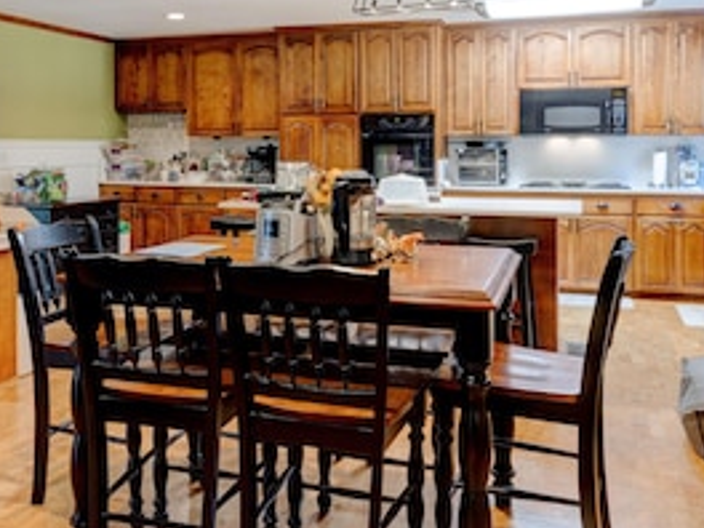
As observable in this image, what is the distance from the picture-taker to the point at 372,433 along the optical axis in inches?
78.0

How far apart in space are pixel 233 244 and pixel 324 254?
611mm

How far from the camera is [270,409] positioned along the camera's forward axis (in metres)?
2.09

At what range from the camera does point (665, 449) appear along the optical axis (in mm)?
3409

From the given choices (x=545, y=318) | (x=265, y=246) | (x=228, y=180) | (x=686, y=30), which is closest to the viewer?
(x=265, y=246)

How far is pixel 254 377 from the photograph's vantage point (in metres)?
2.05

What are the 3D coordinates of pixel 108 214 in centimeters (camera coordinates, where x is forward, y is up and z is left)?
(699, 47, 224)

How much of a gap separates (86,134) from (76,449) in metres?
5.38

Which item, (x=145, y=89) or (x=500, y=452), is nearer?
(x=500, y=452)

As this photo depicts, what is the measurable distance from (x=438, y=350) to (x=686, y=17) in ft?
15.5

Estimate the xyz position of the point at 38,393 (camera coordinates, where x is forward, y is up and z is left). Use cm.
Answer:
(264, -42, 105)

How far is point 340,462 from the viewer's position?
3.21 metres

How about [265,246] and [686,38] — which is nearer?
[265,246]

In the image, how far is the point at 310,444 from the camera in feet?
6.70

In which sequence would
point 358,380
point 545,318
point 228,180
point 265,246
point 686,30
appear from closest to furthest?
1. point 358,380
2. point 265,246
3. point 545,318
4. point 686,30
5. point 228,180

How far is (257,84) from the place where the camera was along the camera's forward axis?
23.2 ft

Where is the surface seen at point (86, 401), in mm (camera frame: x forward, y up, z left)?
(2155, -360, 725)

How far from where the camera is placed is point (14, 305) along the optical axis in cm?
403

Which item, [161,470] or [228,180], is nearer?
[161,470]

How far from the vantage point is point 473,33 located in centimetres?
642

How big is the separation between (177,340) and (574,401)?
1073mm

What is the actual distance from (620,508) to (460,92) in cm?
432

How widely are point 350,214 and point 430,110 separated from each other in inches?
167
